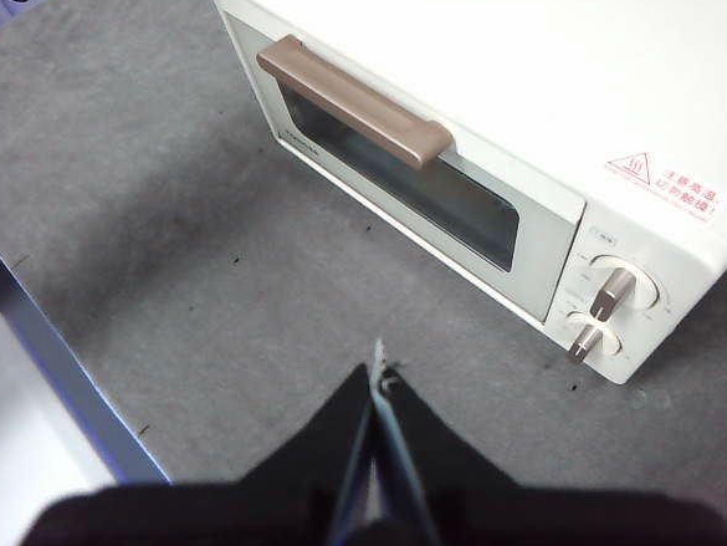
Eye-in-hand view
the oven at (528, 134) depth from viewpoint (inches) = 10.8
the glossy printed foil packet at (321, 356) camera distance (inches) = Can't see any glossy printed foil packet.
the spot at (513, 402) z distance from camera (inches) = 16.3
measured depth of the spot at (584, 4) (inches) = 12.1
